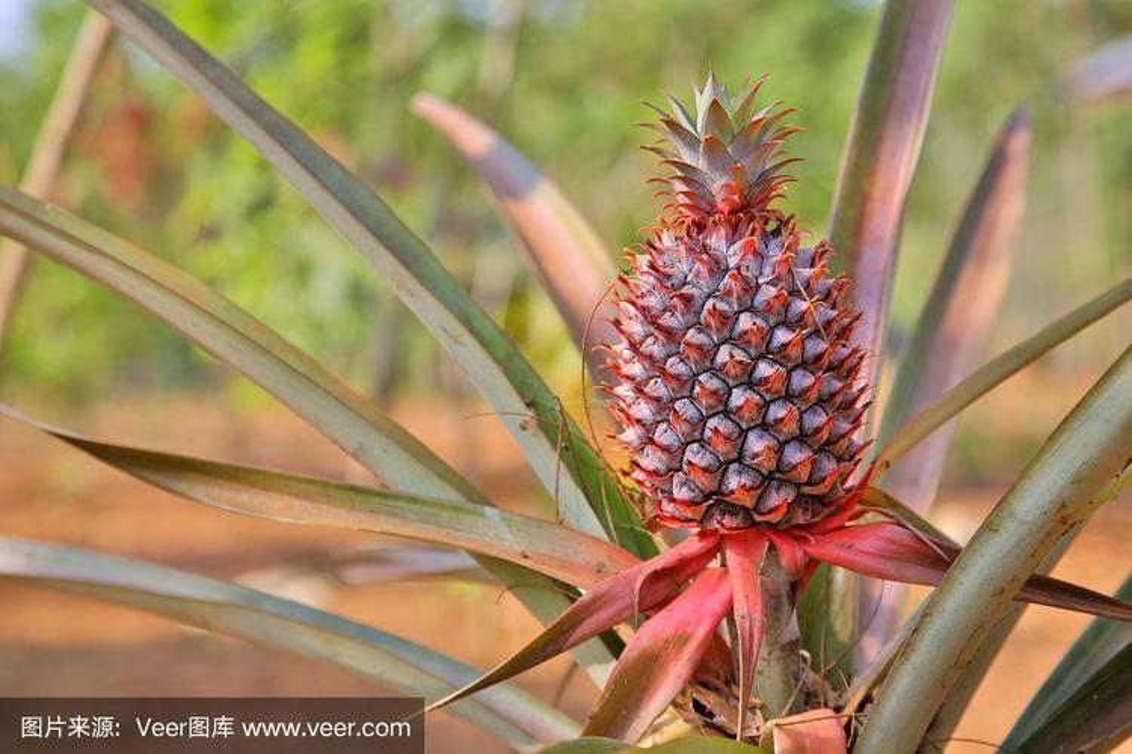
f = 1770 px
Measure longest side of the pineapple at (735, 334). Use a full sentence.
Measured end to end, the pineapple at (735, 334) is approximately 192 mm.

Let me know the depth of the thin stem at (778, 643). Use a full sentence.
The thin stem at (778, 643) lies at roughly 763 mm from the camera.

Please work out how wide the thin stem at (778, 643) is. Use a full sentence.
The width across the thin stem at (778, 643) works out to 16 mm.

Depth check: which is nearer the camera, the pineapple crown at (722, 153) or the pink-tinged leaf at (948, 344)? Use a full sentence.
Checking the pineapple crown at (722, 153) against the pink-tinged leaf at (948, 344), the one with less depth is the pineapple crown.

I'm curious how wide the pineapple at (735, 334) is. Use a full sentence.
The pineapple at (735, 334) is roughly 103 mm across.

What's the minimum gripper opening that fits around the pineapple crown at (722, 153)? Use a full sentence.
To fit around the pineapple crown at (722, 153), the fingers should spread 63 mm.

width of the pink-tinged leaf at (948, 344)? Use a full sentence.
The real width of the pink-tinged leaf at (948, 344) is roughly 37 mm.

